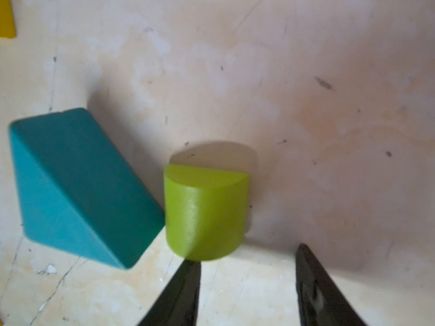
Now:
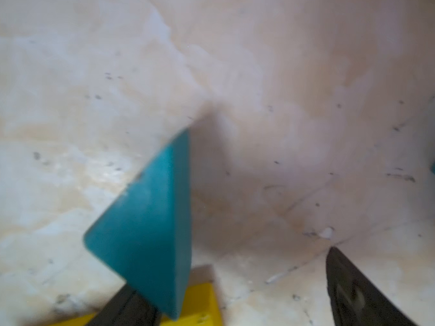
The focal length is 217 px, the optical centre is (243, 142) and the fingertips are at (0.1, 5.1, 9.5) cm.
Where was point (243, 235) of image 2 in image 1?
[3, 282]
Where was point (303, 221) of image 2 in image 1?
[30, 263]
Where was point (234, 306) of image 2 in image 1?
out of view
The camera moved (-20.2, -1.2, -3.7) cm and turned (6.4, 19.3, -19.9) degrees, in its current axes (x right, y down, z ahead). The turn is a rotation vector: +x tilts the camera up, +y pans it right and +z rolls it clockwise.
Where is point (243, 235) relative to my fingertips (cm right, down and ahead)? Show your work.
In image 1: (3, 282)
Lens distortion: small
Without the rotation = (3, 282) rotated by (-6.4, -19.3, 19.9) degrees = (-424, 258)
Shift in x = -424 - 243 = -667 px
Pixels from centre = -424 - 243 = -667 px
Depth = (focal length * move right - pixels from centre * move ahead) / shift = (217 * (-20.2) - (-667) * (-3.7)) / (-667) = (-4383.4 - 2467.9) / (-667) = -6851.3 / (-667) = 10.3 cm
Right of the camera ~ 0.0 cm
Down from the camera ~ 4.2 cm
Offset = (right, down, depth) - fingertips = (0.0, 4.2, 10.3) - (0.1, 5.1, 9.5) = (-0.1, -0.9, 0.8) cm
Is that point where the fingertips would close? maybe
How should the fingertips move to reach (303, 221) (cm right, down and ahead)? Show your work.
In image 1: (30, 263)
Lens distortion: small
Without the rotation = (30, 263) rotated by (-6.4, -19.3, 19.9) degrees = (-306, 231)
Shift in x = -306 - 303 = -609 px
Pixels from centre = -306 - 243 = -549 px
Depth = (focal length * move right - pixels from centre * move ahead) / shift = (217 * (-20.2) - (-549) * (-3.7)) / (-609) = (-4383.4 - 2031.3) / (-609) = -6414.7 / (-609) = 10.5 cm
Right of the camera ~ 2.9 cm
Down from the camera ~ 3.6 cm
Offset = (right, down, depth) - fingertips = (2.9, 3.6, 10.5) - (0.1, 5.1, 9.5) = (2.8, -1.5, 1.0) cm
Is that point where the fingertips would close? no
